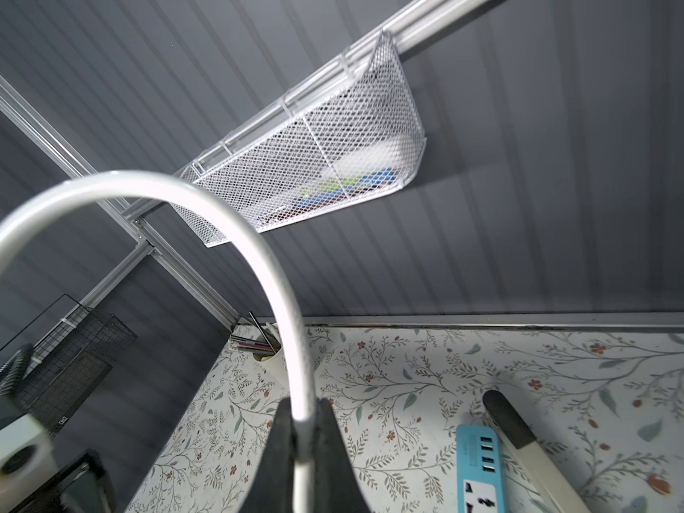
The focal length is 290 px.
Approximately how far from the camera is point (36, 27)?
447mm

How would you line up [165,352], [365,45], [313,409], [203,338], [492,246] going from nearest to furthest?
[313,409] → [365,45] → [492,246] → [165,352] → [203,338]

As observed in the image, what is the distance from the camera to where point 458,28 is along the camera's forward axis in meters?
0.30

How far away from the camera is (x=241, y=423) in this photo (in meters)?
0.65

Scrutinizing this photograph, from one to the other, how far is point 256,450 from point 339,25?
0.69 meters

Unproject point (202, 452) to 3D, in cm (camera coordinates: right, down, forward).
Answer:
(-32.9, 42.6, 64.4)

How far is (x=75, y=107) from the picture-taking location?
1.806 feet

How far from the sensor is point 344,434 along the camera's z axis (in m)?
0.52

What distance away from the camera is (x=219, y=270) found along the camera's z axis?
32.39 inches

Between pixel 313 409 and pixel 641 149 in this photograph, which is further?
pixel 641 149

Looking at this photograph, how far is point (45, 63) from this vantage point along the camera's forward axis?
1.630 feet

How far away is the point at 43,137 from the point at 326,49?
0.76 m

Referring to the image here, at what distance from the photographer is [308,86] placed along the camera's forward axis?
35.8 cm

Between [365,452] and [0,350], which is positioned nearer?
[365,452]

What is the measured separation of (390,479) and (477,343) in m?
0.24

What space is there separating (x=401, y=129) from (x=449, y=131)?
0.307 feet

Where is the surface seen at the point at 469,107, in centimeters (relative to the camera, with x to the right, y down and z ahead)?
(14.3, -15.9, 34.6)

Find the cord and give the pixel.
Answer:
[134,186]
